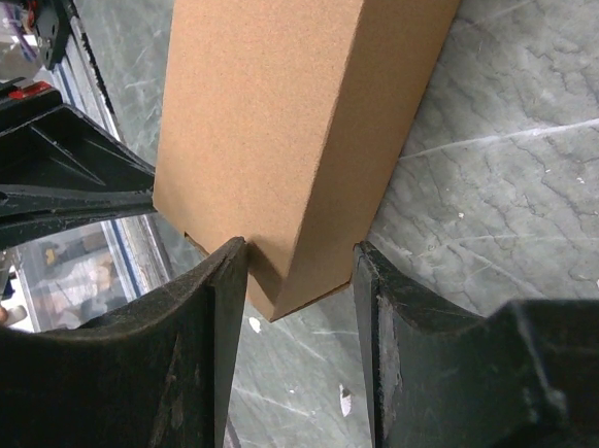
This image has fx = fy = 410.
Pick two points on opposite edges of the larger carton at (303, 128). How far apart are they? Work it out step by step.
True size ≈ 10.2 cm
Endpoints: (163, 113), (404, 139)
Apparent size = √((404 − 163)² + (139 − 113)²) = 242 px
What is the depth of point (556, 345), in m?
0.032
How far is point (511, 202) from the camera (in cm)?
13.4
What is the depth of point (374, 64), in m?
0.117
